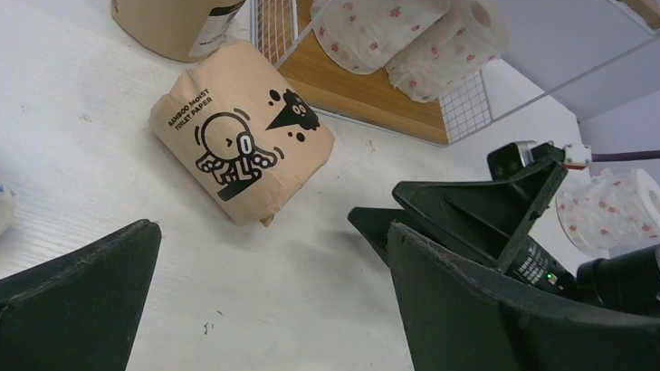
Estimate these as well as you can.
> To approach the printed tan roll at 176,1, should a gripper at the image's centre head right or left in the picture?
left
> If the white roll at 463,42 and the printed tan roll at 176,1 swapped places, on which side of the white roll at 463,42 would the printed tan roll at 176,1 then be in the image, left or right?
right
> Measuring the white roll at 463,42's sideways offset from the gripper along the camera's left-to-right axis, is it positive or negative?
positive
